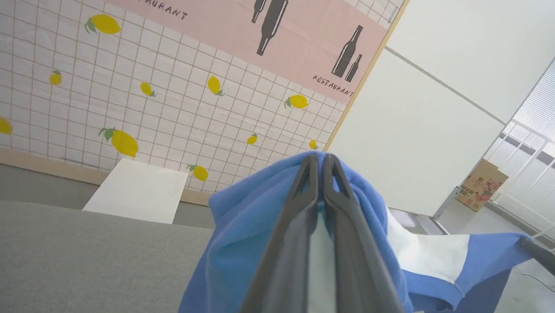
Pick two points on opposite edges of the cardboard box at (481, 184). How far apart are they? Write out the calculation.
Actual size ≈ 55.5 cm
Edges: (466, 205), (496, 166)
Apparent size = √((496 - 466)² + (205 - 166)²) = 49 px
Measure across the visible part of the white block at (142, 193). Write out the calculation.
Actual size ≈ 22.5 cm
Edges: (102, 183), (178, 203)
Apparent size = √((178 - 102)² + (203 - 183)²) = 79 px
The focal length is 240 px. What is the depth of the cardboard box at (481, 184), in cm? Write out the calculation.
Distance = focal length · actual size / apparent size = 240 · 55.5 / 49 = 271.8 cm
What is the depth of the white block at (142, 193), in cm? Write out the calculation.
Distance = focal length · actual size / apparent size = 240 · 22.5 / 79 = 68.4 cm
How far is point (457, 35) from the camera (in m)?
1.122
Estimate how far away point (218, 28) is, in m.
0.697
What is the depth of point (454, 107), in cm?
131.9
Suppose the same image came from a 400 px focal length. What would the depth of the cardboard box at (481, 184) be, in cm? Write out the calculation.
Distance = focal length · actual size / apparent size = 400 · 55.5 / 49 = 453.1 cm
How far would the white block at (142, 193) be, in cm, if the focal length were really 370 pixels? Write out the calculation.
Distance = focal length · actual size / apparent size = 370 · 22.5 / 79 = 105.4 cm
